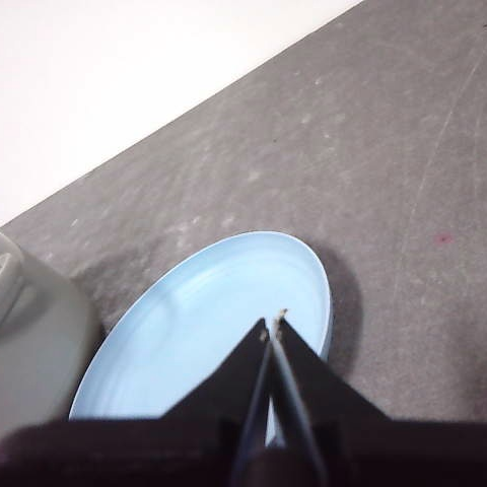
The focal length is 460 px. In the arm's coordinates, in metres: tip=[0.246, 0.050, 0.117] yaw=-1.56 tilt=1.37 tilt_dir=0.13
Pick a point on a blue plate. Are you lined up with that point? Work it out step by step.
Blue plate: pixel (194, 325)
Spot straight below the gripper: below the image
Error right in the image ~ -0.126 m
Error up in the image ~ 0.152 m
Image right, in the arm's axes = (cos(yaw), sin(yaw)) = (cos(-1.56), sin(-1.56)) = (0.011, -1.000)
Image up, in the arm's axes = (-sin(yaw), cos(yaw)) = (1.000, 0.011)
Move = error right * image right + error up * image up = -0.126 * (0.011, -1.000) + 0.152 * (1.000, 0.011) = (0.151, 0.128) m
Goal = tip + move = (0.246, 0.050) + (0.151, 0.128) = (0.397, 0.178) m
Distance to move = sqrt(0.151**2 + 0.128**2) = 0.198 m
Lined up (within 0.02 m)? 0.198 >= 0.02, so no
